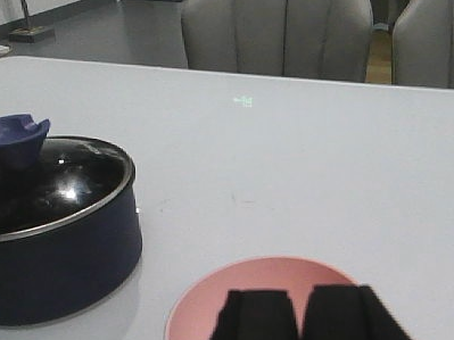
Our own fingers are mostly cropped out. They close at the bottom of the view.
Q: how far the pink bowl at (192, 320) from gripper fingers
Measure in millimetres.
A: The separation between the fingertips and the pink bowl measures 277 millimeters.
Q: How far should you strafe to line up with the pot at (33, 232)? Measure in millimetres.
A: Relative to the jaws, the side-to-side position of the pot is 184 millimeters to the left.
Q: Ignoring left-right and up-down, how far ahead of the fingers along the gripper's pointing direction is the pot? Measure in millimetres.
A: Along the gripper's pointing direction, the pot lies ahead of the fingertips by 260 millimeters.
